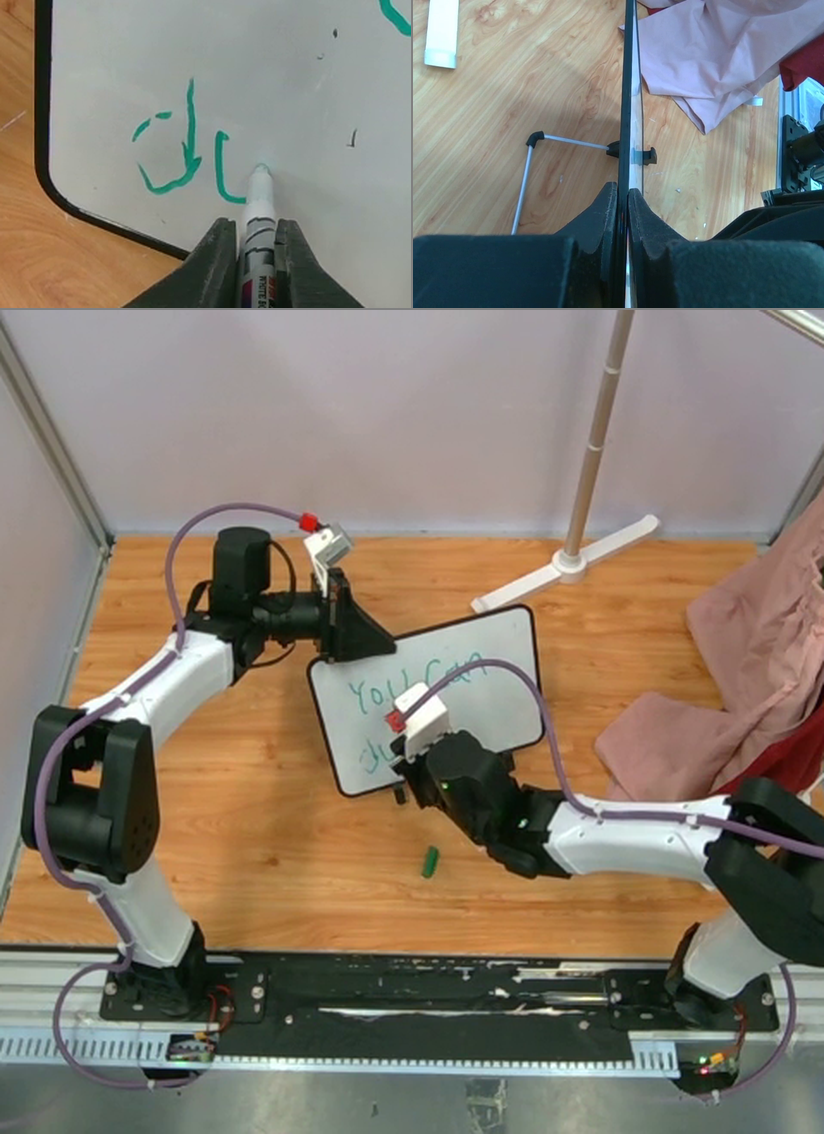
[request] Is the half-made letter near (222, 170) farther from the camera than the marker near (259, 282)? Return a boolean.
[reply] True
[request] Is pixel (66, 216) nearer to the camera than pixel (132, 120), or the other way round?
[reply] Pixel (132, 120)
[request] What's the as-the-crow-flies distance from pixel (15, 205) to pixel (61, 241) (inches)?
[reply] 1.1 inches
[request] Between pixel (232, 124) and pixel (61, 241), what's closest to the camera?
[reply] Pixel (232, 124)
